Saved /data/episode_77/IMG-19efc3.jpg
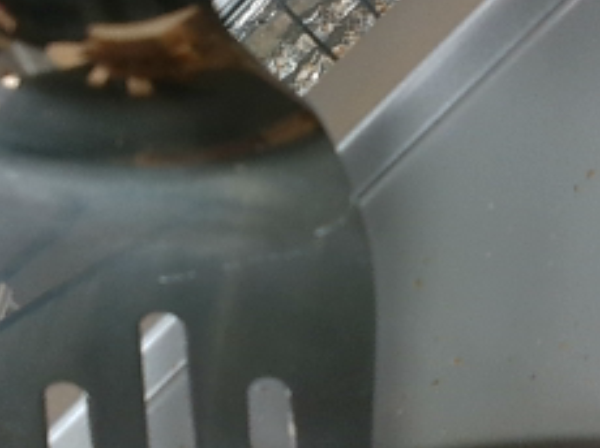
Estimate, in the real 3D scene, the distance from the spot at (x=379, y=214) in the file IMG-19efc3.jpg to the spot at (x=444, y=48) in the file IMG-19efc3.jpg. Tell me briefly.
Estimated: 3.0 cm.
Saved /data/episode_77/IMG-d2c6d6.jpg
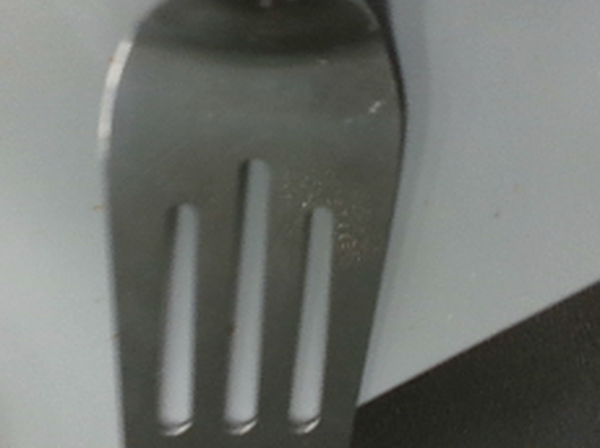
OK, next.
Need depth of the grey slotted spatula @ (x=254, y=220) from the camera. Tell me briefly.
12.4 cm or so.
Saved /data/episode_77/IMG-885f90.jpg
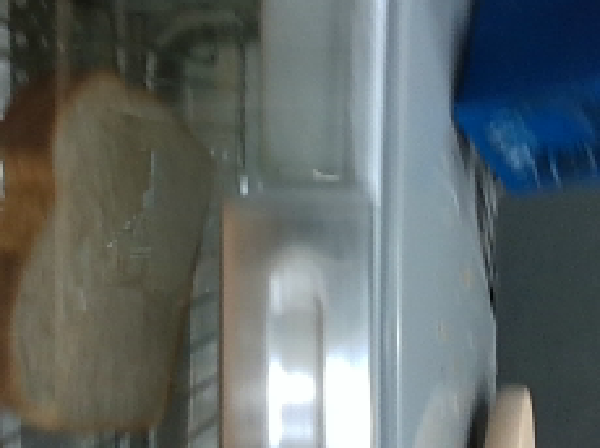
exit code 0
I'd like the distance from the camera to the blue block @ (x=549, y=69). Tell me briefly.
Depth: 19.4 cm.
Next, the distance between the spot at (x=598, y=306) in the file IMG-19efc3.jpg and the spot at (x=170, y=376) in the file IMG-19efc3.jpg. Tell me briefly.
Close to 7.8 cm.
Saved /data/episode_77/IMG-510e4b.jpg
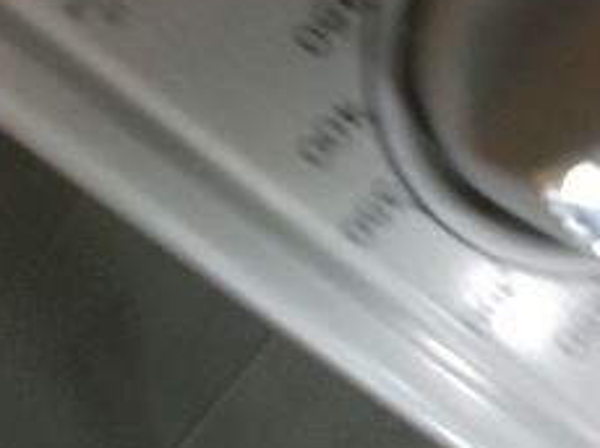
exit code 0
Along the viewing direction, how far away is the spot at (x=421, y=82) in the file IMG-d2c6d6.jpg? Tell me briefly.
Roughly 11.5 cm.
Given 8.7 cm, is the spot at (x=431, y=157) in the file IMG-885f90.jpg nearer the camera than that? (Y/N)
N.
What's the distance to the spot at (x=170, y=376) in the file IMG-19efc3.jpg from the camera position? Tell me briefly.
That's 14.3 cm.
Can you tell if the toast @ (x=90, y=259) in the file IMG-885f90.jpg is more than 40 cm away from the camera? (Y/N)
N.
